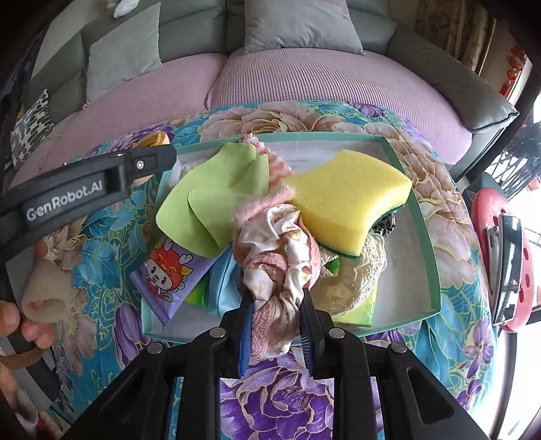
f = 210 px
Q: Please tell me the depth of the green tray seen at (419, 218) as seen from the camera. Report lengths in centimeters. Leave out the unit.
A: 19.1
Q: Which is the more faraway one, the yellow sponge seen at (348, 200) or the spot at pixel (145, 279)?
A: spot at pixel (145, 279)
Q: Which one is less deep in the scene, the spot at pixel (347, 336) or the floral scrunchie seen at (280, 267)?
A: spot at pixel (347, 336)
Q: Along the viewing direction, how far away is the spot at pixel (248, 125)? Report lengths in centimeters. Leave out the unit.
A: 29.2
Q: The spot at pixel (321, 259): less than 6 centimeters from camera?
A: no
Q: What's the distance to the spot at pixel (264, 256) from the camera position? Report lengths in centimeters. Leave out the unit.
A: 11.4
